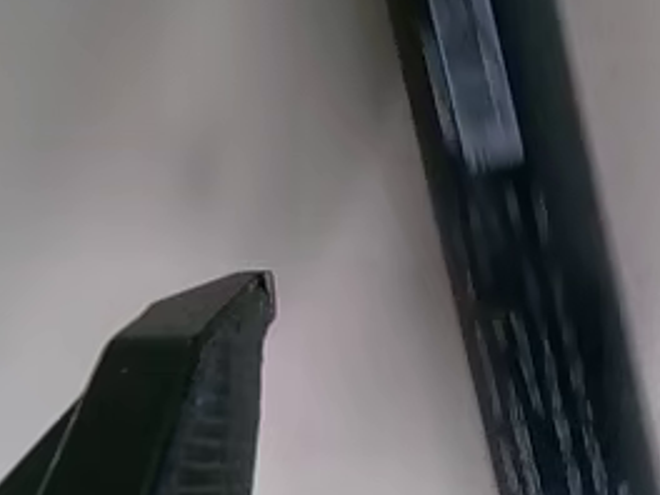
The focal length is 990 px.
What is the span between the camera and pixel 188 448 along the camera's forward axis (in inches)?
2.82

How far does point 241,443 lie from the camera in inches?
3.37

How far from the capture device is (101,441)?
6.9cm

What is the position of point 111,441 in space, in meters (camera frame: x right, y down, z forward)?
(-0.015, 0.013, 0.069)

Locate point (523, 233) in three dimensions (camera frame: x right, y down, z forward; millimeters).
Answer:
(20, -1, 99)

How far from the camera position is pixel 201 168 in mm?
115

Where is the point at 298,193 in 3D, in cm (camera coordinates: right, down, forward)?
(-0.3, -0.6, 11.6)

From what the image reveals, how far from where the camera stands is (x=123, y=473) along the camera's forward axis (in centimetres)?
6.7

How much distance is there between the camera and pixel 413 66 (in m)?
0.101

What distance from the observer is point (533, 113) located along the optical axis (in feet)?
0.322

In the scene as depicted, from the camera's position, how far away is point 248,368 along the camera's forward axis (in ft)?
0.286

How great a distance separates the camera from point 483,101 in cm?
9.8
